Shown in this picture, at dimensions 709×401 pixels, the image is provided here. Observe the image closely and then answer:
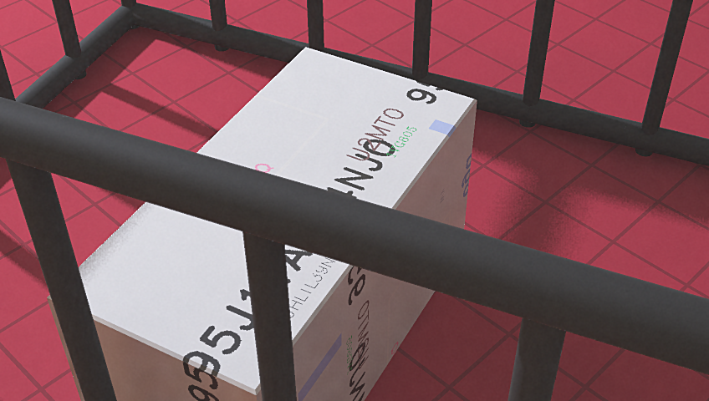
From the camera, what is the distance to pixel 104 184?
166mm

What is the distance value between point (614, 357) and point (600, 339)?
18.7 cm

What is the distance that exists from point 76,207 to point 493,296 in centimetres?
26.4

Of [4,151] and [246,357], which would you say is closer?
[4,151]

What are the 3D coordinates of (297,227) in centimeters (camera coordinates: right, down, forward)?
(-0.9, 0.4, 15.3)

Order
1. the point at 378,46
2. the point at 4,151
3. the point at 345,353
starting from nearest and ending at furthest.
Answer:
the point at 4,151 < the point at 345,353 < the point at 378,46

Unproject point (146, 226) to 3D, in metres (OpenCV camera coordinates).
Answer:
(-0.057, 0.007, 0.266)

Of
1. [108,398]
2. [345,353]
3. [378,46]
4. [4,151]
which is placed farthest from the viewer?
[378,46]

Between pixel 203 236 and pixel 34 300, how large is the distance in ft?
0.351

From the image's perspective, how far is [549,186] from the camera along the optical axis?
0.382 metres

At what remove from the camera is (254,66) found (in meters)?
0.444

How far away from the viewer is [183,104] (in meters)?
0.422

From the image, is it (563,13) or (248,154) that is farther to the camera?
(563,13)

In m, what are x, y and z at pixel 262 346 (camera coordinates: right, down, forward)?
(-0.017, 0.027, 0.182)

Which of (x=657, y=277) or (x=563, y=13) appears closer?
(x=657, y=277)

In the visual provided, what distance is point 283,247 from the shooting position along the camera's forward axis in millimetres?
166

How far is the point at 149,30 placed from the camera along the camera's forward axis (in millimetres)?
466

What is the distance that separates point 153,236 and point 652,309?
0.523 ft

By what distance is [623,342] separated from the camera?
0.459 ft

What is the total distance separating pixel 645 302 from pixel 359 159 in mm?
157

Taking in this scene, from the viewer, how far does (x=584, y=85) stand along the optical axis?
0.431m

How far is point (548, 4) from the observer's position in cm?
36.9

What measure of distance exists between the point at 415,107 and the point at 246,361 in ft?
0.361
